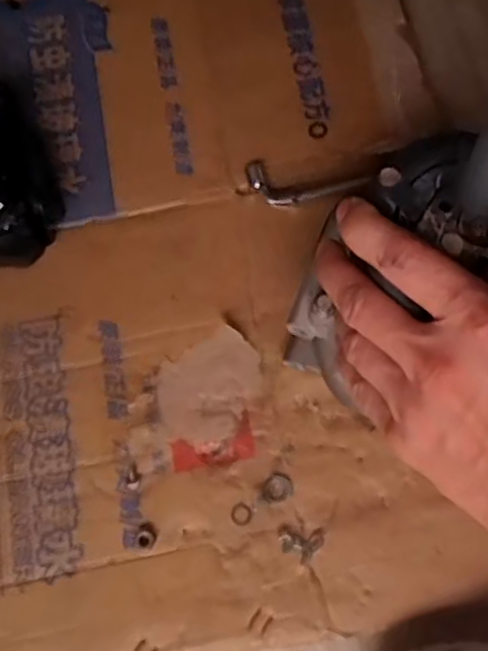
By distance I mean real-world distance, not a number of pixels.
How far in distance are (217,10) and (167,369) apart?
12.59 inches

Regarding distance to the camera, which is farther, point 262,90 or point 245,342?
point 262,90

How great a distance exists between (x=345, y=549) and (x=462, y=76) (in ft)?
1.334

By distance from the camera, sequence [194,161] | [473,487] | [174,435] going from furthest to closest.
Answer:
[194,161]
[174,435]
[473,487]

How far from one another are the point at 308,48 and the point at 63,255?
0.266m

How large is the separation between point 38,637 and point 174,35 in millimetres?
470

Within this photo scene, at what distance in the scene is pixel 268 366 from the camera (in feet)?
1.565

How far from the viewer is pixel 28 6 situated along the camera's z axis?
588 mm

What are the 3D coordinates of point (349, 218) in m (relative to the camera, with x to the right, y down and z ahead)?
(0.046, -0.046, 0.288)

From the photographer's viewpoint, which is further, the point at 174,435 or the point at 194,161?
the point at 194,161

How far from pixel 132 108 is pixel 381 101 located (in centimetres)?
20.2

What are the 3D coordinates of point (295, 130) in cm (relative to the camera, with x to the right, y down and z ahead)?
(4.2, -15.5, 53.4)

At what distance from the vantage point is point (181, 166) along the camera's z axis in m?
0.527

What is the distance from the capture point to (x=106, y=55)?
0.571 m

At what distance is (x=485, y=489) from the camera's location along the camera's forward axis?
256 mm

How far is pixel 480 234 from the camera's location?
0.290 meters

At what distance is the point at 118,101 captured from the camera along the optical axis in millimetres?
559

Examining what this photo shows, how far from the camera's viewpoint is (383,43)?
1.822 ft

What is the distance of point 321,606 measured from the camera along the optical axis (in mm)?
416

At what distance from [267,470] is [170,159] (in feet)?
0.833

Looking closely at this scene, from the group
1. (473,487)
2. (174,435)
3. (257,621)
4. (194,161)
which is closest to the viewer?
(473,487)

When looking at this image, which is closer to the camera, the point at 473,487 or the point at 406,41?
the point at 473,487

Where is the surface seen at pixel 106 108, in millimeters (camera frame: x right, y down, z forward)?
(-111, -177, 558)
